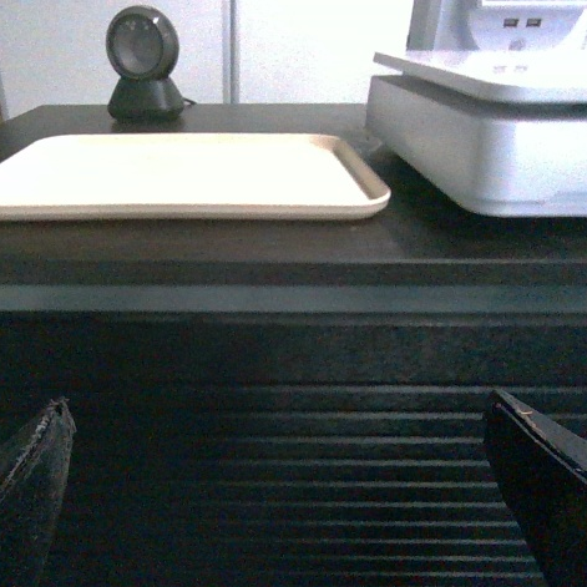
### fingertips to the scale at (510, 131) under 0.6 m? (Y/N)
Y

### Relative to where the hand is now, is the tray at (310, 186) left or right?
right

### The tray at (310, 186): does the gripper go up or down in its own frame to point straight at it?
down

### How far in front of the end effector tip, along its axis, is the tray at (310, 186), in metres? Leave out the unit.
0.324

